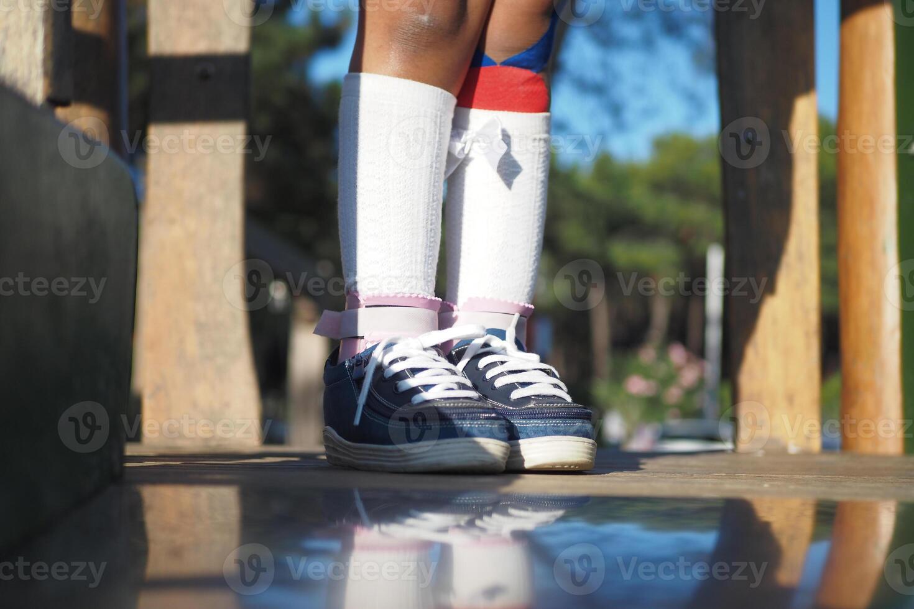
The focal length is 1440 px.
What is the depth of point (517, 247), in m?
1.433
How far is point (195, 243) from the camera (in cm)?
192.0
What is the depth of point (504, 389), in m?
1.298
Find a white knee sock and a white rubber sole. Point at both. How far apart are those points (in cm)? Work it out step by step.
White knee sock: pixel (392, 183), depth ~ 132.8 cm
White rubber sole: pixel (418, 455), depth ~ 119.5 cm
Difference across the image ~ 23.9 cm
Depth difference = 132.8 - 119.5 = 13.3 cm
Total distance = sqrt(difference across the image**2 + depth difference**2) = sqrt(23.9**2 + 13.3**2) = 27.4 cm
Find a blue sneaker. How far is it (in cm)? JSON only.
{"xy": [410, 410], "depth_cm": 121.6}
